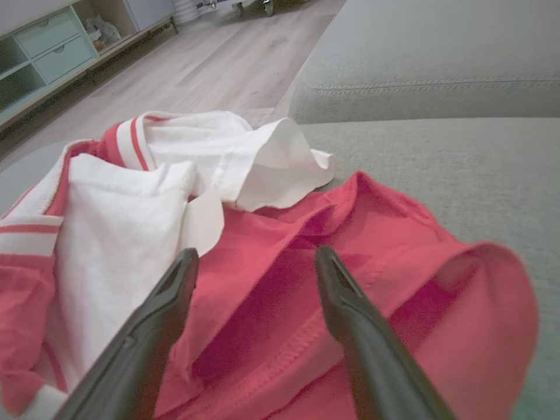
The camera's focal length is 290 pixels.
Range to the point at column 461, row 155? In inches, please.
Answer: approx. 8.7in
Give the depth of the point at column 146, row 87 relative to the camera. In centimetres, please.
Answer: approx. 171.4cm
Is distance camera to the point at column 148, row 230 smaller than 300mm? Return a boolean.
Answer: true
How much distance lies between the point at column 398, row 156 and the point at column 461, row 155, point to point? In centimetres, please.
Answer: approx. 4.2cm
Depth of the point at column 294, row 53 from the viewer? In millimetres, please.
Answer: approx. 1557mm
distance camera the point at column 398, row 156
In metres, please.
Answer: approx. 0.231m
